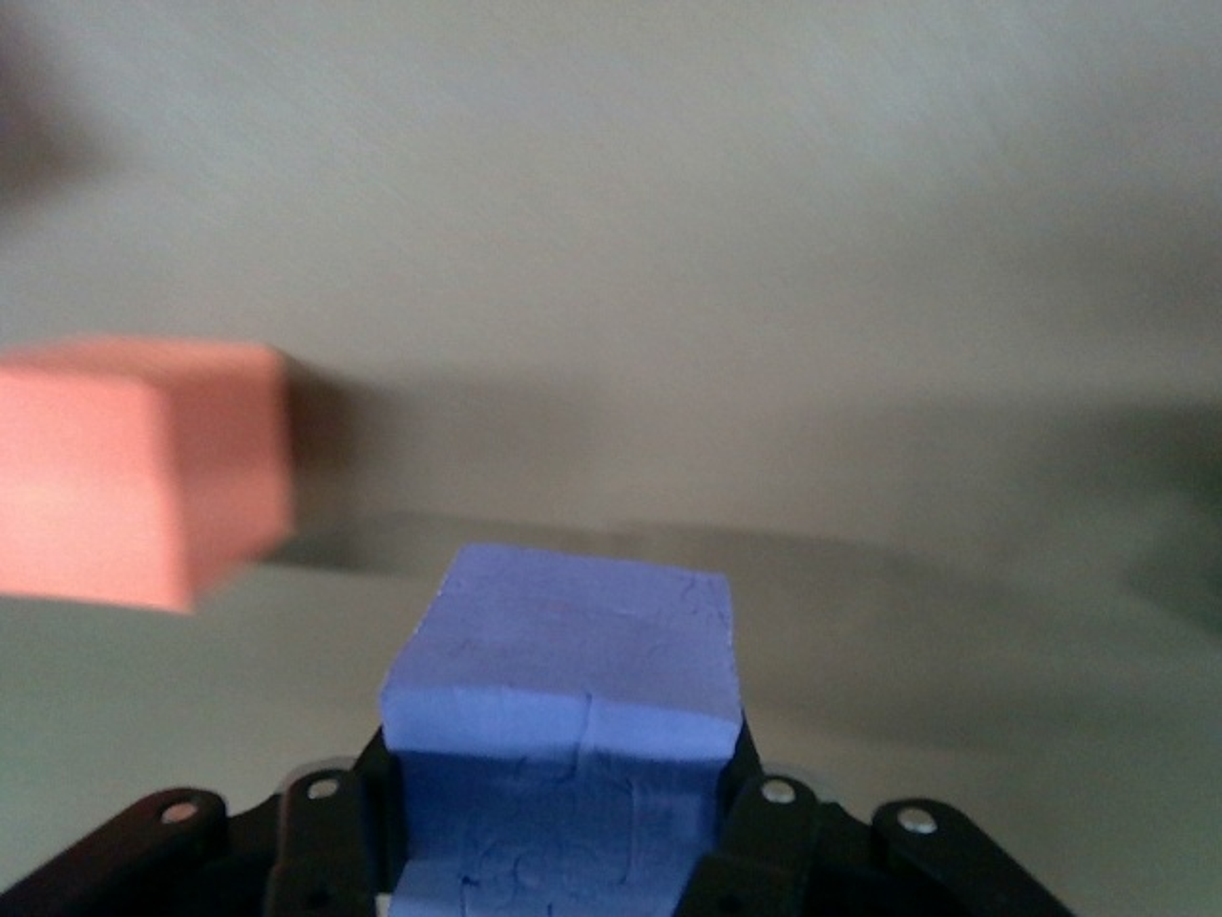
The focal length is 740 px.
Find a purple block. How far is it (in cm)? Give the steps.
Pixel: (562, 707)
Edges: (384, 730), (739, 730)
Size in pixels = 739 - 384 = 355 px
Real size ≈ 5.9 cm
Depth = focal length × real size / size in pixels = 740 × 5.9 / 355 = 12.3 cm
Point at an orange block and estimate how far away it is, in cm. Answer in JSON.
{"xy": [146, 482], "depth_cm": 17.5}
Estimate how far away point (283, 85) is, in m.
0.211
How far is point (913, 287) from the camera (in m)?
0.212
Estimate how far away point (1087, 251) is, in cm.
20.6
